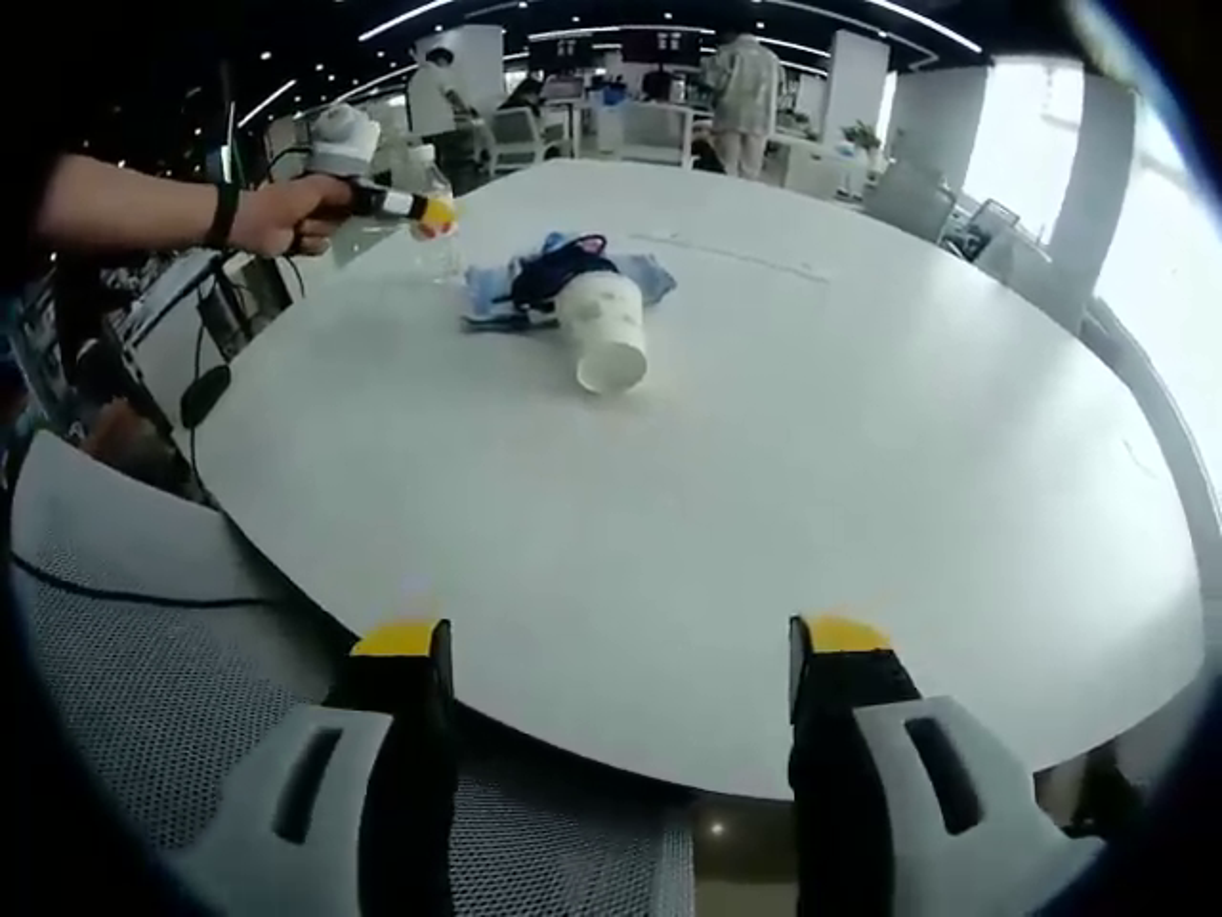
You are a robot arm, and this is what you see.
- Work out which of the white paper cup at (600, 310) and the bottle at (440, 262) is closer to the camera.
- Looks like the white paper cup.
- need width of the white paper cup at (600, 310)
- 5.2 cm, roughly.
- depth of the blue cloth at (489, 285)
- Looks like 38.8 cm.
